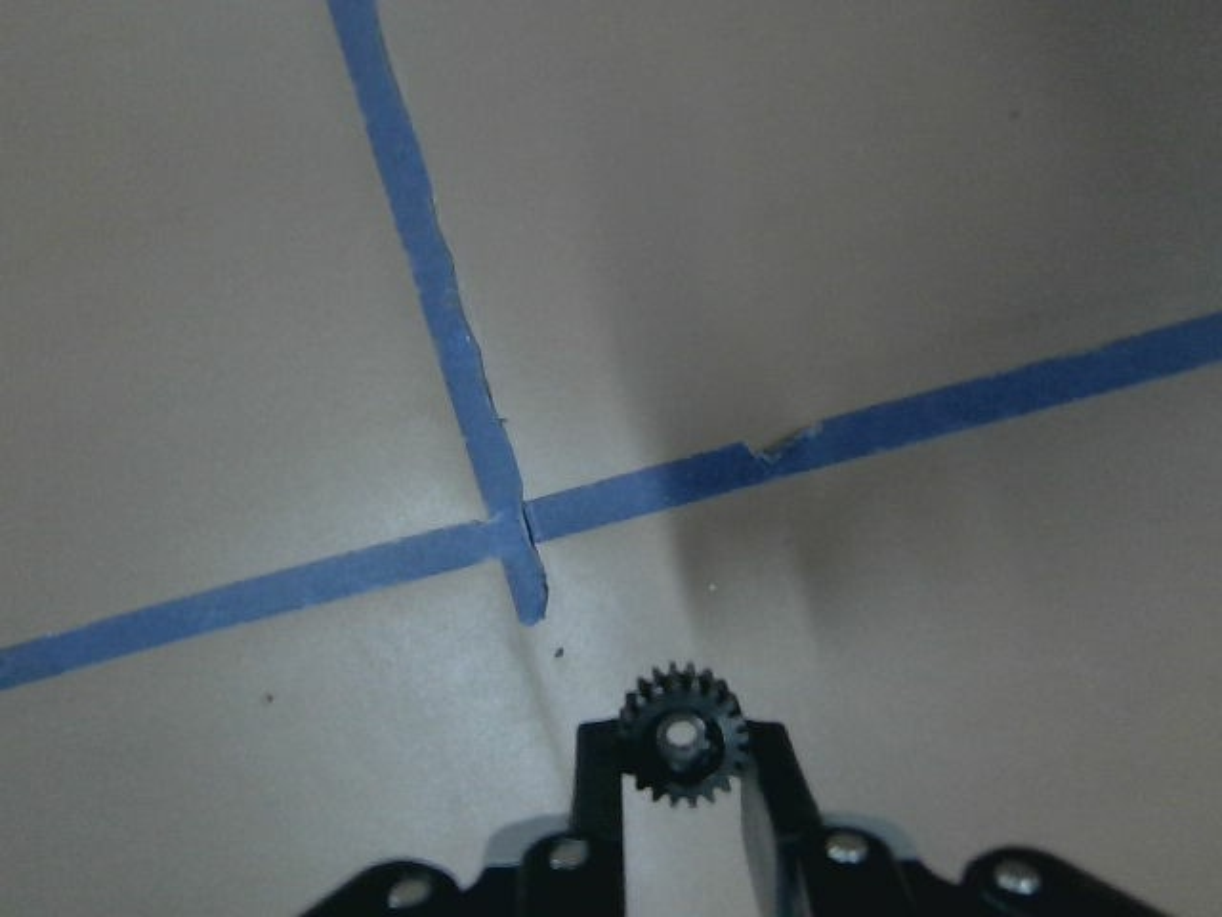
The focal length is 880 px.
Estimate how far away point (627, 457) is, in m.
0.194
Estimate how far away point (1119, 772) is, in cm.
19.5
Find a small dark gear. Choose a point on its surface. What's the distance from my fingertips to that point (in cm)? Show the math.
Where the fingertips would meet: at (682, 784), depth ~ 16.0 cm
Small dark gear: at (680, 721), depth ~ 15.0 cm
Ahead = object depth - fingertip depth = 15.0 - 16.0 = -1.0 cm
Right of the fingertips ~ -0.1 cm
Down from the fingertips ~ -1.4 cm
Total distance = sqrt(ahead**2 + right**2 + down**2) = sqrt((-1.0)**2 + (-0.1)**2 + (-1.4)**2) = 1.7 cm
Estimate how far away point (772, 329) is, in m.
0.187
